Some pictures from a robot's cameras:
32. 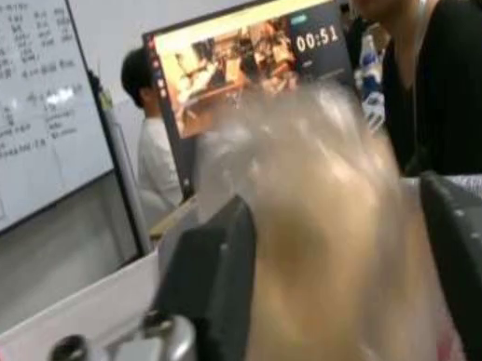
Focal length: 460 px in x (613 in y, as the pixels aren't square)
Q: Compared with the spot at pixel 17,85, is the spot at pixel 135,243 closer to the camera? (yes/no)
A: No.
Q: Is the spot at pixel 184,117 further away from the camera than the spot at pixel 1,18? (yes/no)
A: No.
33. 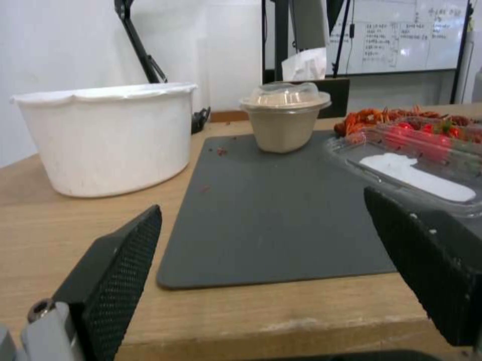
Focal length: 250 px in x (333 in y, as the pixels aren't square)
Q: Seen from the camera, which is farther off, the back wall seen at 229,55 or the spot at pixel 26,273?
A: back wall seen at 229,55
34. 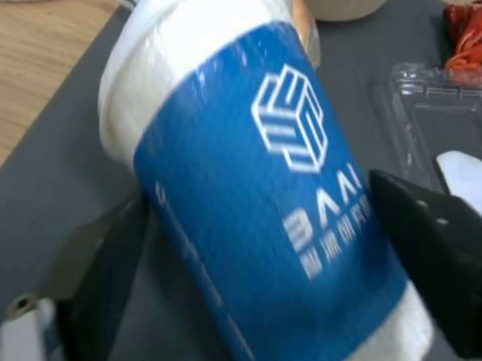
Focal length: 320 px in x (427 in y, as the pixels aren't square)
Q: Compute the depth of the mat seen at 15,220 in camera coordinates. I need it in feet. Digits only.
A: 0.4
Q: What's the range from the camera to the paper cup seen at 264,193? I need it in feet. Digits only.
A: 0.3
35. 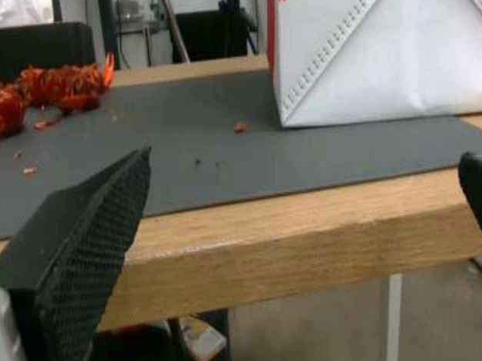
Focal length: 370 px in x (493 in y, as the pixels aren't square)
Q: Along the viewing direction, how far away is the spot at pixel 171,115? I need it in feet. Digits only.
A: 1.2
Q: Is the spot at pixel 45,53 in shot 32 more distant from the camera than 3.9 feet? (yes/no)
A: Yes.
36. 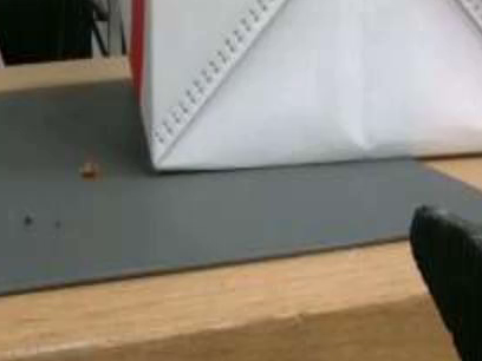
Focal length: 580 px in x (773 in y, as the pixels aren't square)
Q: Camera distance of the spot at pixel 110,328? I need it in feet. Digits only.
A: 0.5
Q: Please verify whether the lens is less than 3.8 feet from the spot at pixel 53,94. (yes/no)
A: Yes.
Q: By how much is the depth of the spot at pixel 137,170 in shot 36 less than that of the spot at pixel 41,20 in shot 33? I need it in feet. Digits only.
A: 1.2
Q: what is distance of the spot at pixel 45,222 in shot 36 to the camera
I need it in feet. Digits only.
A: 0.7
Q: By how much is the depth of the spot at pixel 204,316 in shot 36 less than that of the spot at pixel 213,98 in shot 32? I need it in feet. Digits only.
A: 3.9
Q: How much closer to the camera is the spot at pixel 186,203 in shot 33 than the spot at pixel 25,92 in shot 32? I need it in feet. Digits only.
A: 7.3
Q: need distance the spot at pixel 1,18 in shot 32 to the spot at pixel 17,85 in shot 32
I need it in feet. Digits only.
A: 0.9
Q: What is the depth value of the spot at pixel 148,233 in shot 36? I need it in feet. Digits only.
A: 0.7
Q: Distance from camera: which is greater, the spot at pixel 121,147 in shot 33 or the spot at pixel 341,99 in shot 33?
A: spot at pixel 341,99 in shot 33
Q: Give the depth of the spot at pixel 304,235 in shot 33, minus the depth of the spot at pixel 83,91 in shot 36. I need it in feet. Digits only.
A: -1.0
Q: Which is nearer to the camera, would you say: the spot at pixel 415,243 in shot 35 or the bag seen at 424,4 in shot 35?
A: spot at pixel 415,243 in shot 35
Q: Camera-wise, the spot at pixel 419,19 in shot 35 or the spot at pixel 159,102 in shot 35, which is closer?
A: spot at pixel 419,19 in shot 35
